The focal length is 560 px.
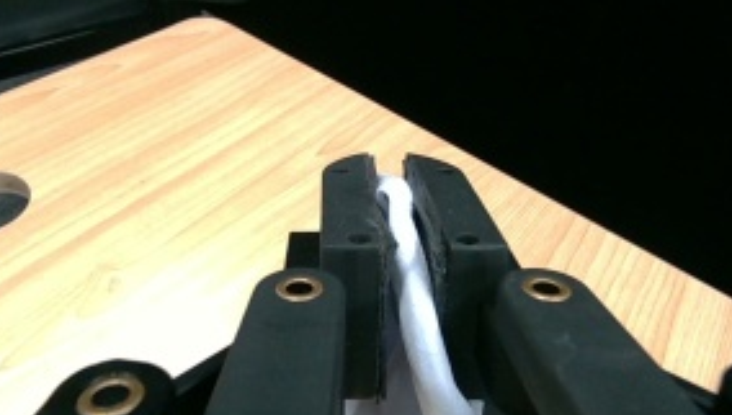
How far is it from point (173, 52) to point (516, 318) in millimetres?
418

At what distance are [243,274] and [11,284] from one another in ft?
0.372

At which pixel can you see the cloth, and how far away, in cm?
[416,318], 8.6 cm

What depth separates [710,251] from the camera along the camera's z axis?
2.584 feet

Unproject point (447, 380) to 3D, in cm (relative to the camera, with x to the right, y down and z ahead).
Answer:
(1.2, 2.5, 8.2)

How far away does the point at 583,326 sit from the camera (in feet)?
0.222

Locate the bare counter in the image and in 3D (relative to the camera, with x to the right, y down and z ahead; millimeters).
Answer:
(117,228), at (-137, 11, 301)

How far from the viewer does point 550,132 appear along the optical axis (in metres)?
0.873

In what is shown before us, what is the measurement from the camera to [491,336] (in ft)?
0.262

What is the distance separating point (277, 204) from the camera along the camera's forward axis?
1.099 feet

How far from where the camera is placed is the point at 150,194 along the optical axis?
1.058 feet

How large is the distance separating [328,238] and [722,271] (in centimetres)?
86.5

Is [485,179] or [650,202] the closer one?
[485,179]

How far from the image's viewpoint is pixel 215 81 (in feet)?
1.351

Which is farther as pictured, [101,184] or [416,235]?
[101,184]

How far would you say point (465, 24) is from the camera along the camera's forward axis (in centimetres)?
88.9

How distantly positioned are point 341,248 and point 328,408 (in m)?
0.030

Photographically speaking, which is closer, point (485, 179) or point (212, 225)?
point (212, 225)

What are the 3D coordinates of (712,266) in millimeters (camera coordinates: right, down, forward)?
(481, 82, 796)
